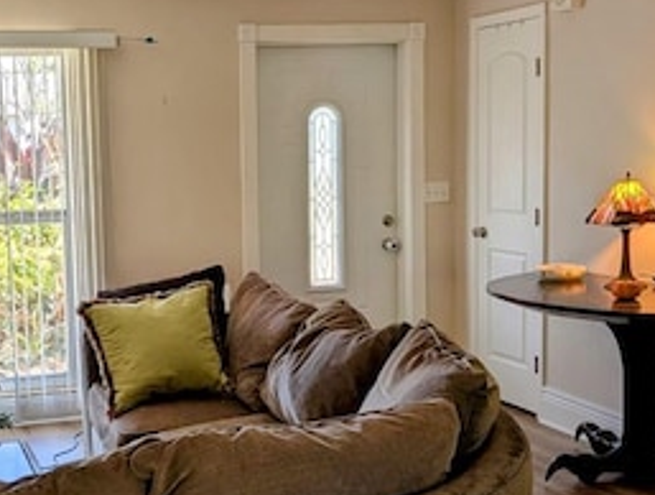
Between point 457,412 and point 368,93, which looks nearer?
point 457,412

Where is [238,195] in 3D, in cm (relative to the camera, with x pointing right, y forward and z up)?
(-49, 569, 28)

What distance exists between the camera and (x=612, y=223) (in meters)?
4.47

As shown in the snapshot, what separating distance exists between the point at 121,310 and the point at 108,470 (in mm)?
2384

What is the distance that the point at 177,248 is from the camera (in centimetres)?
562

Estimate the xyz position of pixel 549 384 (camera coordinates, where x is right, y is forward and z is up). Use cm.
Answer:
(109, 547, -68)

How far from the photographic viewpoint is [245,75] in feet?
18.6

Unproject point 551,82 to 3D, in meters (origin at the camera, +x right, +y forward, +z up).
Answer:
(1.07, 5.36, 0.80)

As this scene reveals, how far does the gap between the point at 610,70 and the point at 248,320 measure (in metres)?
2.05

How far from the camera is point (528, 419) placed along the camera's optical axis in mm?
5580

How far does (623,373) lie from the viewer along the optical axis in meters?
4.79

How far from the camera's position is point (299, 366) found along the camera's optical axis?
3402 mm

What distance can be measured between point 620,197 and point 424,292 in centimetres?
178

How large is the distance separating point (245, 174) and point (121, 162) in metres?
0.68

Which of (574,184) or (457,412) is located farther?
(574,184)

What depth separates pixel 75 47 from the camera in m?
5.24

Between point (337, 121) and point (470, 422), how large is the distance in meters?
3.72

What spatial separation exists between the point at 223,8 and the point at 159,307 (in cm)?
203

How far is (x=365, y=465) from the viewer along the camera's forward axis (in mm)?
2112

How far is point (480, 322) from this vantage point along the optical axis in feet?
19.8

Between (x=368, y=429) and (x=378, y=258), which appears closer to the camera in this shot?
(x=368, y=429)
